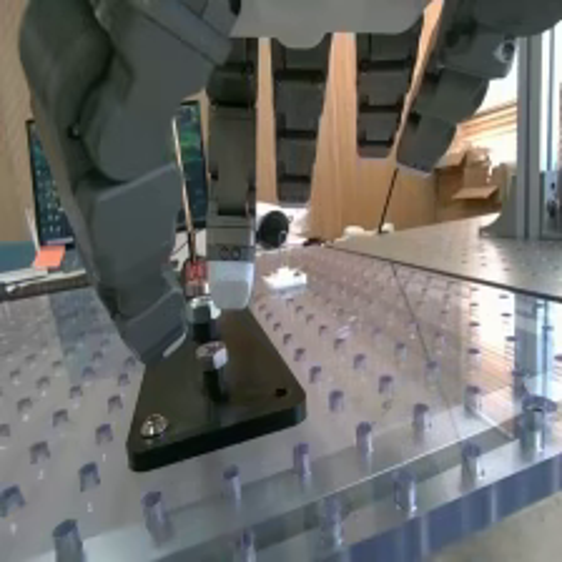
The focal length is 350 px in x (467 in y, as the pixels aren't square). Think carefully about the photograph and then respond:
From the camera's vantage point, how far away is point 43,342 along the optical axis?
0.281m

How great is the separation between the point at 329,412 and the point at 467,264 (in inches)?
10.32

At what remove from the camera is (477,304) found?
0.230m

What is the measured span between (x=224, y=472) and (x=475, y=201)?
3384mm

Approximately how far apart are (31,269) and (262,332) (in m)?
1.533

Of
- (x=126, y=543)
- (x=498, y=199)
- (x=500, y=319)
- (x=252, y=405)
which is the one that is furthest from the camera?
(x=498, y=199)

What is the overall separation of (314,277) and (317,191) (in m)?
2.621

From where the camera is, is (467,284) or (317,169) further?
(317,169)

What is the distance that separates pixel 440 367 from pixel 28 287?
3.835ft

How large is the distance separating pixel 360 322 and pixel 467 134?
361.9 centimetres

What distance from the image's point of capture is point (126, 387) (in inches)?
7.37

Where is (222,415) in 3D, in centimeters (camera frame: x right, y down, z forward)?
(-2.4, 4.0, 13.4)

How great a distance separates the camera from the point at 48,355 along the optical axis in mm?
252

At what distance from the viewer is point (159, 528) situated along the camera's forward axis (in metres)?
0.100

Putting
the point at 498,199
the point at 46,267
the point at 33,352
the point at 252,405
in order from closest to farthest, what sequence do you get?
the point at 252,405, the point at 33,352, the point at 46,267, the point at 498,199

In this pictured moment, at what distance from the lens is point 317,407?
0.478 ft

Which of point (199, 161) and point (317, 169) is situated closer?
point (199, 161)

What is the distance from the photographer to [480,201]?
9.676 ft

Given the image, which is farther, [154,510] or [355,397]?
[355,397]

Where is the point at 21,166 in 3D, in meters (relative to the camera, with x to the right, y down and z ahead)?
(-1.870, -0.605, 2.421)

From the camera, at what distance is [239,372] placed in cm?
16.5

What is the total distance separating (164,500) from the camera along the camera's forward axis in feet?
0.358

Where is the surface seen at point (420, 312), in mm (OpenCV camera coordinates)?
(91, 16, 231)
